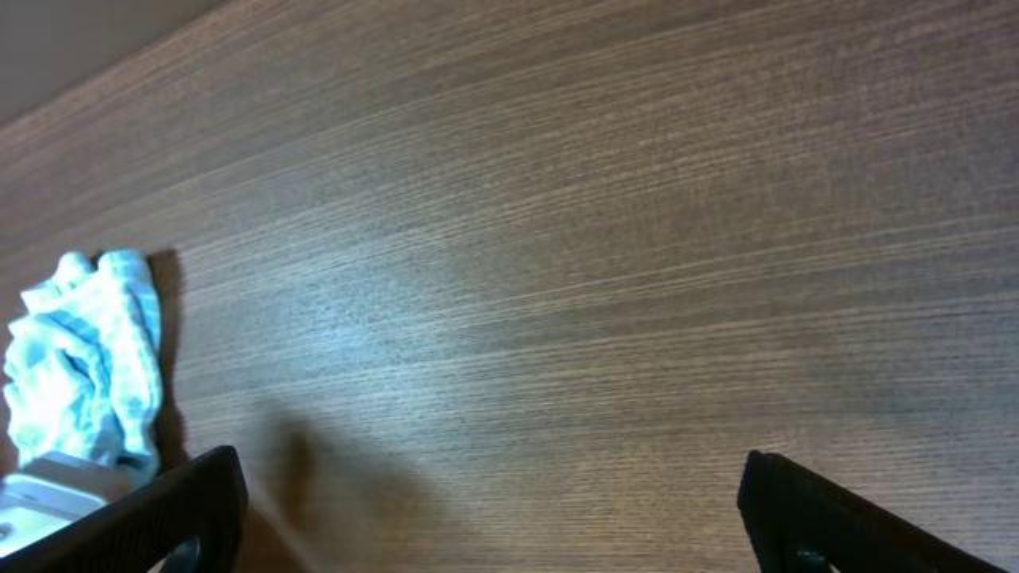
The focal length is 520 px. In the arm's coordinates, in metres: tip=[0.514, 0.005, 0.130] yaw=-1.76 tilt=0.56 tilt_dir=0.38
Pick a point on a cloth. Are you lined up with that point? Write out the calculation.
Cloth: at (83, 395)
Going straight down, the gripper lands at: (607, 376)
Offset right in the picture ~ -0.317 m
Offset up in the picture ~ -0.026 m
Picture right, in the arm's axes = (cos(yaw), sin(yaw)) = (cos(-1.76), sin(-1.76)) = (-0.188, -0.982)
Picture up, in the arm's axes = (-sin(yaw), cos(yaw)) = (0.982, -0.188)
Move = offset right * picture right + offset up * picture up = -0.317 * (-0.188, -0.982) + (-0.026) * (0.982, -0.188) = (0.034, 0.316) m
New position = tip + move = (0.514, 0.005) + (0.034, 0.316) = (0.548, 0.321) m
Length of the move = sqrt(0.034**2 + 0.316**2) = 0.318 m
Lined up (within 0.02 m)? 0.318 >= 0.02, so no
